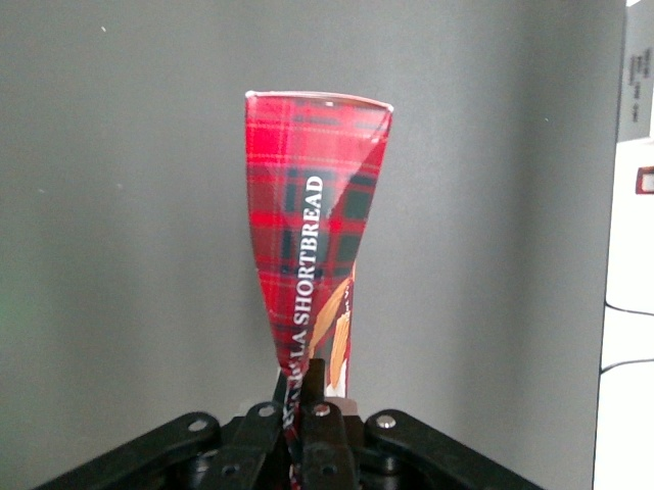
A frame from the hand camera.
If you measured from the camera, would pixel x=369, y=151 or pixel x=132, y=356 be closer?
pixel x=369, y=151
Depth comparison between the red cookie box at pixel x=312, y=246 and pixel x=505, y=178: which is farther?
pixel x=505, y=178
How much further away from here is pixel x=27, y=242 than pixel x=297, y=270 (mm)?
~462 millimetres
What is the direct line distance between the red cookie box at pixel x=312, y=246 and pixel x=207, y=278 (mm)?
~493 millimetres
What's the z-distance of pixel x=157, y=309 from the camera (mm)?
~577 millimetres
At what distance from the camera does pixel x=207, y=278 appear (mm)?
~568 millimetres
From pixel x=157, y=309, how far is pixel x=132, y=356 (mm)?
~85 millimetres
